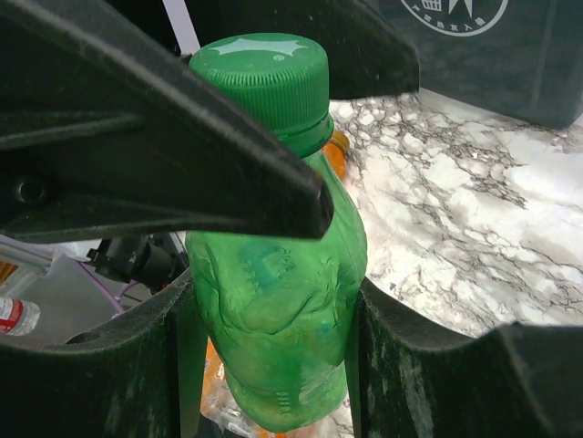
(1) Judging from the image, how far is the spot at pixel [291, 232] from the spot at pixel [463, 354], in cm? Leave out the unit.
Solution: 3.3
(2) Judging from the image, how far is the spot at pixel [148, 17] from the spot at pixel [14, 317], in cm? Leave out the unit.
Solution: 74.6
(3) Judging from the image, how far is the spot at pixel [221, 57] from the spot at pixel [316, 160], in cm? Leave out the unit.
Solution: 3.0
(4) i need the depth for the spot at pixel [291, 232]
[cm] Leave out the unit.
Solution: 6.4
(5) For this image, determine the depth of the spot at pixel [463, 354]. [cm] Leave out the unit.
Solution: 4.2
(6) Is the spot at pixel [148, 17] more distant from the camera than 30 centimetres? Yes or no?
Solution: No.
